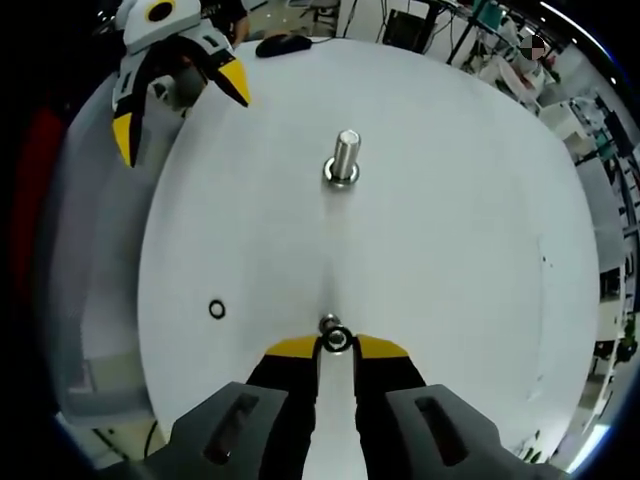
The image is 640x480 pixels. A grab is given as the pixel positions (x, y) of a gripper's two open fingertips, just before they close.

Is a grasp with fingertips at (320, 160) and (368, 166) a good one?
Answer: Yes

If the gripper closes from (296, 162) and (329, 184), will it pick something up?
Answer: No

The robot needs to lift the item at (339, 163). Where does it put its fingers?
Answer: [[322, 156], [366, 165]]

